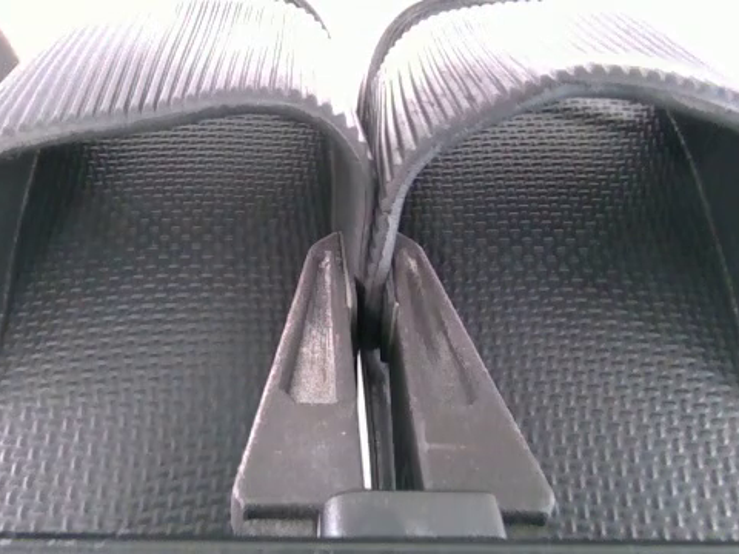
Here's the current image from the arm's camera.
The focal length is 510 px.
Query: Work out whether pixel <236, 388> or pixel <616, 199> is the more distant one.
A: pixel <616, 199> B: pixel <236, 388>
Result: A: pixel <616, 199>
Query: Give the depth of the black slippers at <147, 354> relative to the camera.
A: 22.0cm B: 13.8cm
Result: B: 13.8cm
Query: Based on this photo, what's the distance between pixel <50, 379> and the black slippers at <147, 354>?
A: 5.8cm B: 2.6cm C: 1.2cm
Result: B: 2.6cm
